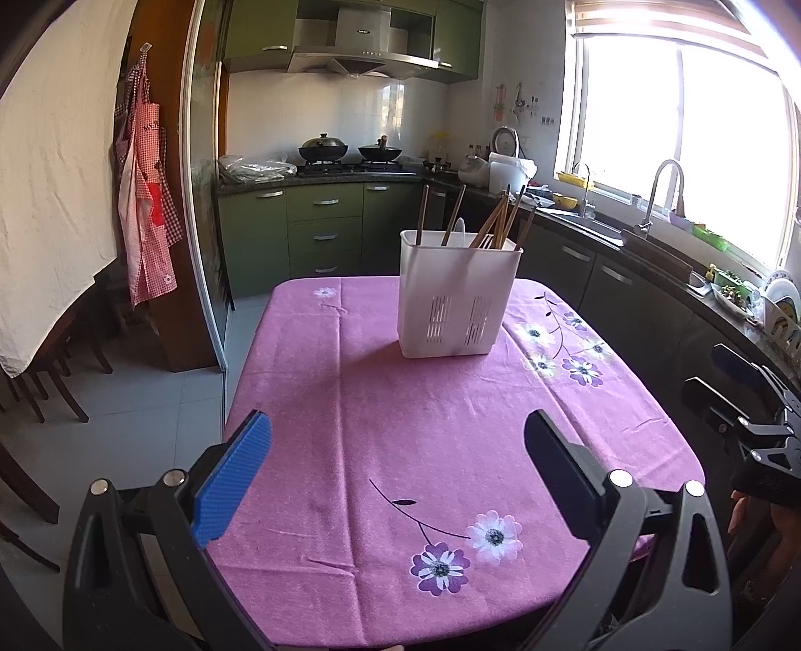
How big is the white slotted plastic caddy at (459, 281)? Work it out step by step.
Physical size ≈ 16.1 cm
Edges: (457, 354), (461, 235)
Apparent size = √((461 − 457)² + (354 − 235)²) = 119 px
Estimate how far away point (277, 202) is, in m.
1.571
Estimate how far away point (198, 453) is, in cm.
95.0
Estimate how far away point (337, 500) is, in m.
0.240
